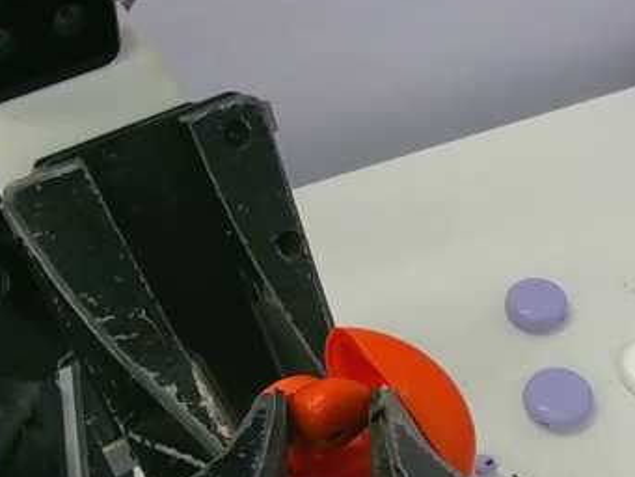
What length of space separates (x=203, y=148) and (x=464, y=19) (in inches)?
24.64

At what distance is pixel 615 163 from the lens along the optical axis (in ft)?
2.341

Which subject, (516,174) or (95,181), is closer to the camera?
(95,181)

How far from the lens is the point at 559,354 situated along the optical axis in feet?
1.824

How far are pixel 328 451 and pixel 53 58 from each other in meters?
0.124

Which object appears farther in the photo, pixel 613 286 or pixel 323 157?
pixel 323 157

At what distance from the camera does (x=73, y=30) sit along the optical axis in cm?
18.9

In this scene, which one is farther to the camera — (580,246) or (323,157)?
(323,157)

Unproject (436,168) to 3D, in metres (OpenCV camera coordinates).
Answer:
(0.121, -0.069, 0.746)

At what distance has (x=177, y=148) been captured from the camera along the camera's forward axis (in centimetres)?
20.0

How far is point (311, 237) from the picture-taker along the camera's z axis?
69.7 cm

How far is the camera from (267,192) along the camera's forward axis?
194 millimetres

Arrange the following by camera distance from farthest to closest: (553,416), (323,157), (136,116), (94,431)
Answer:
(323,157), (94,431), (553,416), (136,116)

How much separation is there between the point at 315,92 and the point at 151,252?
57.9 cm

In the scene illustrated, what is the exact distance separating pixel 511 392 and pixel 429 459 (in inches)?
18.20

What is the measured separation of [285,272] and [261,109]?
4.4cm

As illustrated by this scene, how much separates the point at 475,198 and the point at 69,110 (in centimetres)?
54.8

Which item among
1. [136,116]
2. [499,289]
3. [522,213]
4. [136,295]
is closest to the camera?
[136,295]

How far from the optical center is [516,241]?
653 mm

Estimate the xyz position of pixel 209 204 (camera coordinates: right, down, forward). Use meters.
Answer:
(-0.030, -0.009, 0.204)

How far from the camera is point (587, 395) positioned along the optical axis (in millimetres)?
505

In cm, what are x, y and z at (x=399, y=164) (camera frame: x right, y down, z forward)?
(8.5, -7.4, 76.0)

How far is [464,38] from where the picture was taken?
2.528 feet
